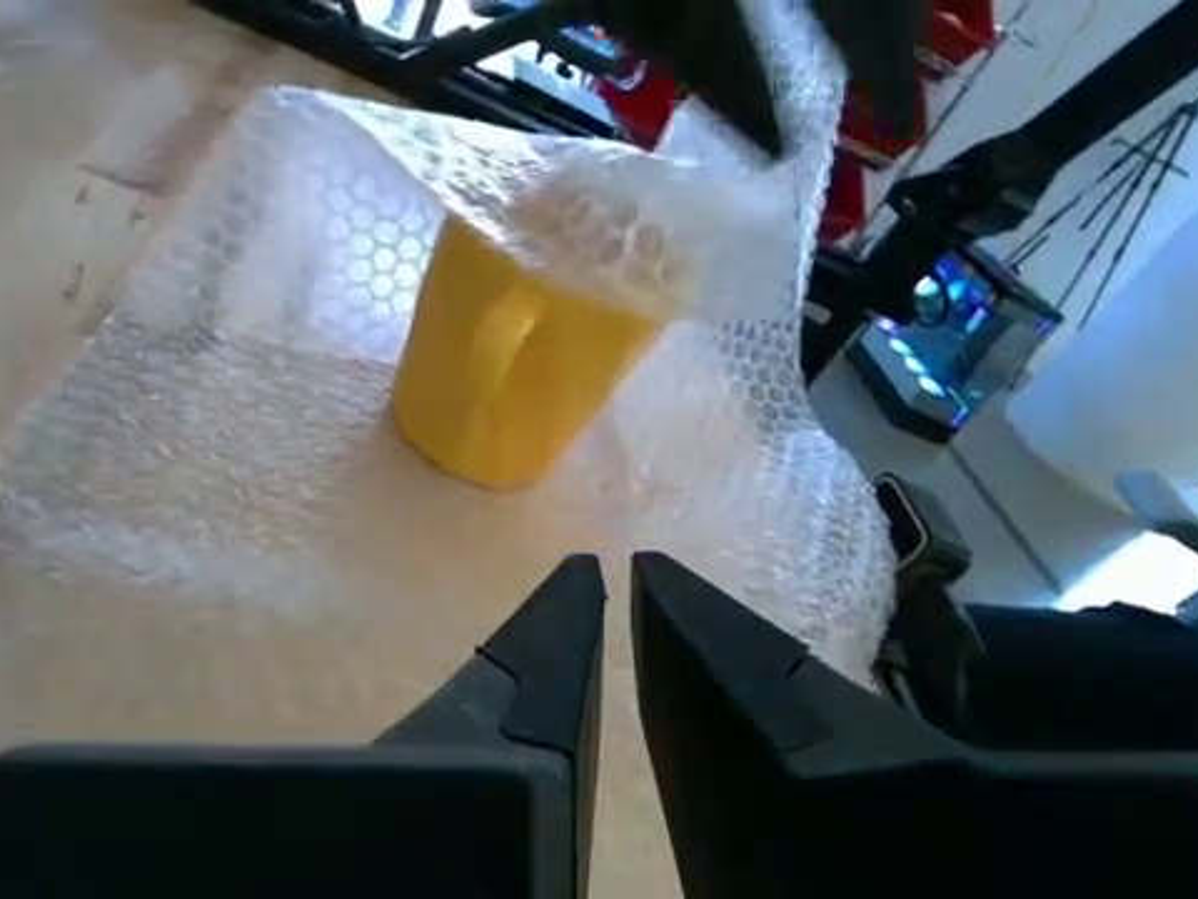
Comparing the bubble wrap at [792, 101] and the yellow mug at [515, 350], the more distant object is the yellow mug.
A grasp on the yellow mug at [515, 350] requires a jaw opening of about 7.2 cm.
